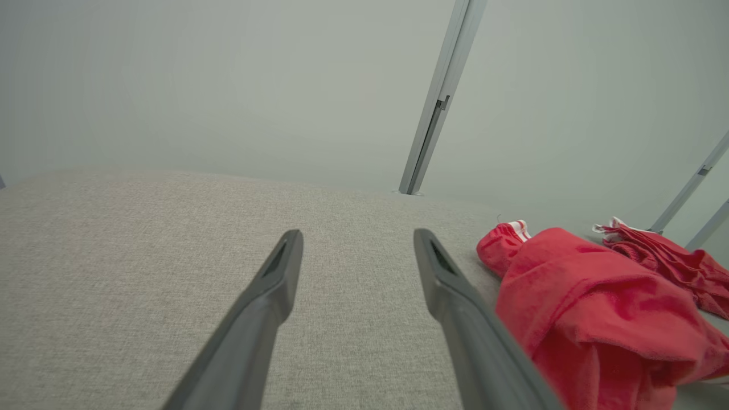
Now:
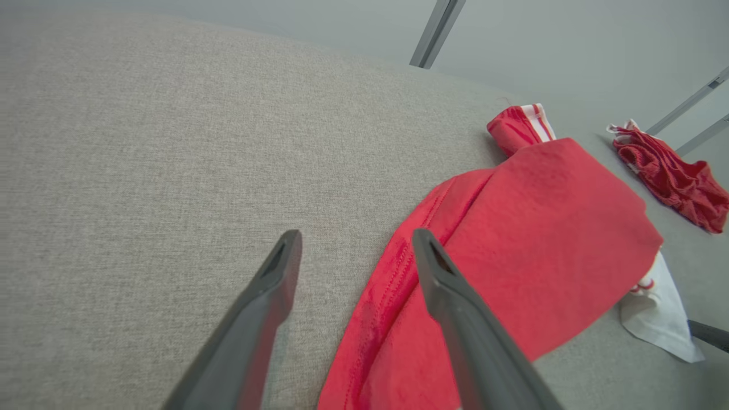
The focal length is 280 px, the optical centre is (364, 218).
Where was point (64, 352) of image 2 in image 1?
out of view
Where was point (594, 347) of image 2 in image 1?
out of view
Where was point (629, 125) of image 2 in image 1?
[614, 223]
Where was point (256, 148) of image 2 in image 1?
[214, 278]
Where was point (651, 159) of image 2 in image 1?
[646, 255]
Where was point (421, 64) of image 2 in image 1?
[409, 191]
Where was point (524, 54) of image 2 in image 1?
[503, 171]
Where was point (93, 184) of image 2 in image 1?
[54, 317]
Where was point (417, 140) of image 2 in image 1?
[379, 259]
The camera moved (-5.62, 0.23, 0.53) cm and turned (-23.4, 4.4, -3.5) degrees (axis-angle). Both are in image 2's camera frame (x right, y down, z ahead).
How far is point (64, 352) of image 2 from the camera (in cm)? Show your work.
Match in image 1: out of view, so can't triangulate
Depth ~ 11.7 cm
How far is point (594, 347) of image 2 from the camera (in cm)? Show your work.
Match in image 1: out of view, so can't triangulate
Depth ~ 20.9 cm
